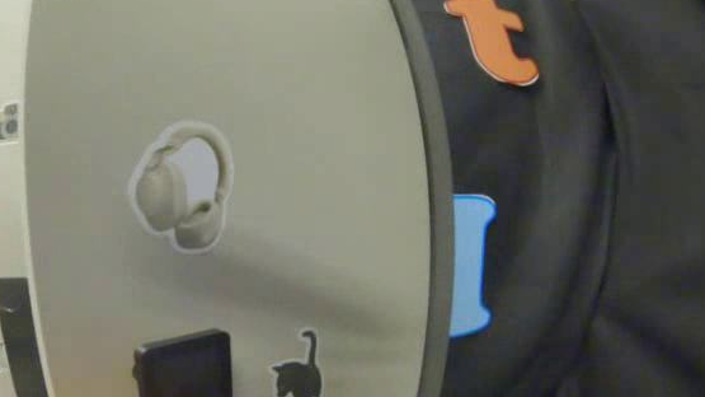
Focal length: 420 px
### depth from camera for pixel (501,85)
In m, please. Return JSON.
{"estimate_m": 0.485}

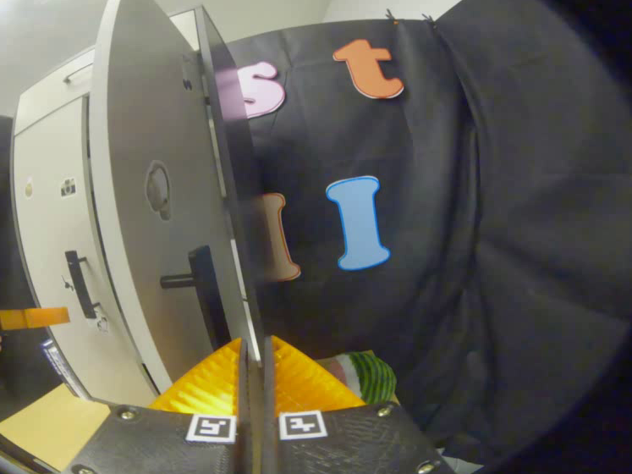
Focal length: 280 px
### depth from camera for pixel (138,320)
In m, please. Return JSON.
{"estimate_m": 0.100}

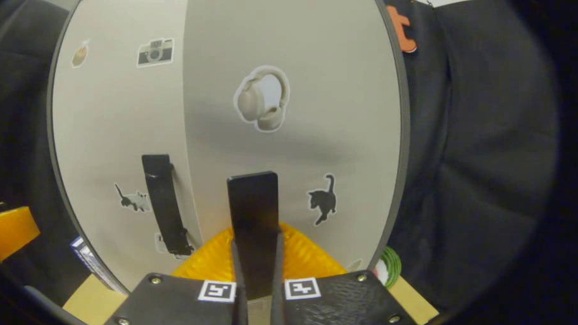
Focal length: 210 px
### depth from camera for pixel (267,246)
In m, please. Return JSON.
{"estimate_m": 0.117}

